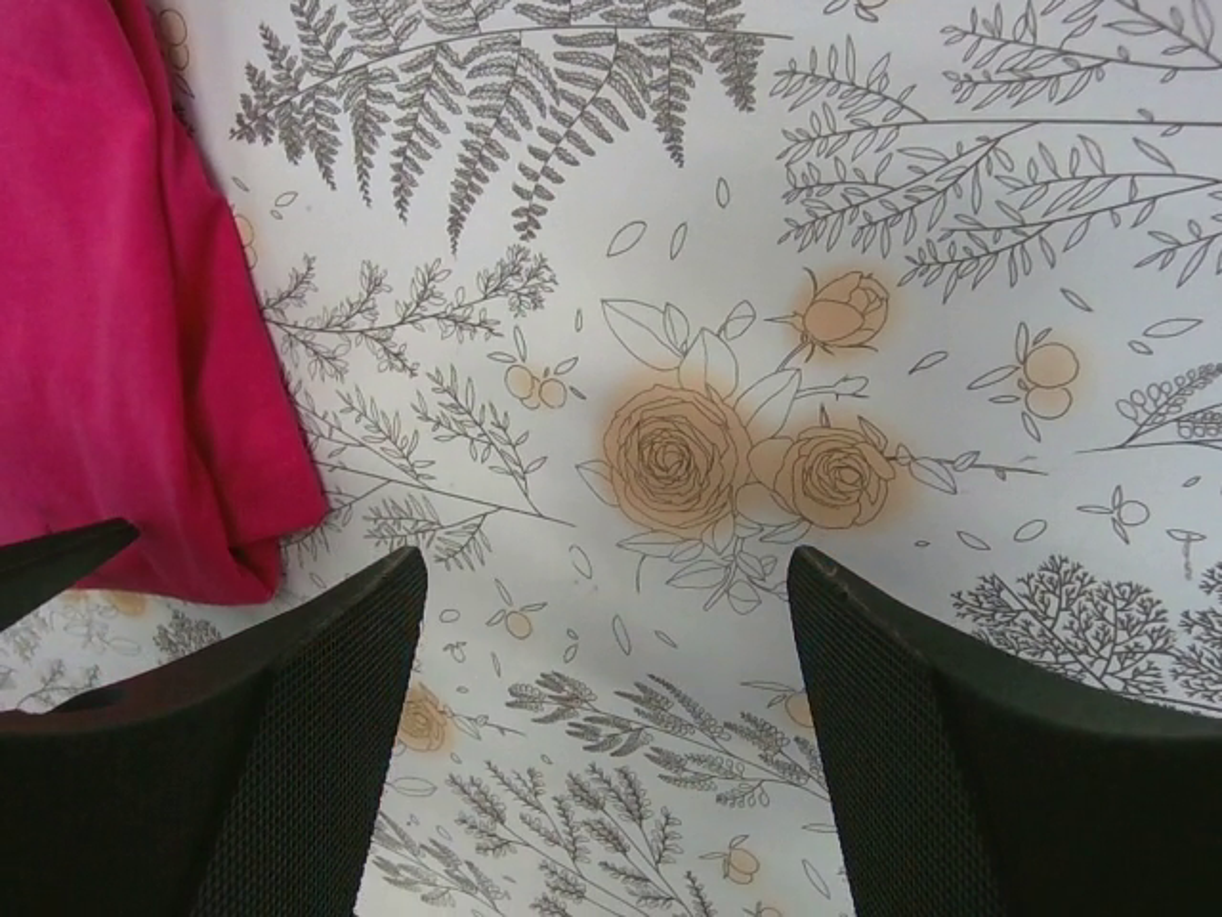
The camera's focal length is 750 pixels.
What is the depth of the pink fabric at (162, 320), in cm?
23.9
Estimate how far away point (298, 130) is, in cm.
21.4
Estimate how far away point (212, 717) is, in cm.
7.2
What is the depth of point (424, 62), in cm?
19.3
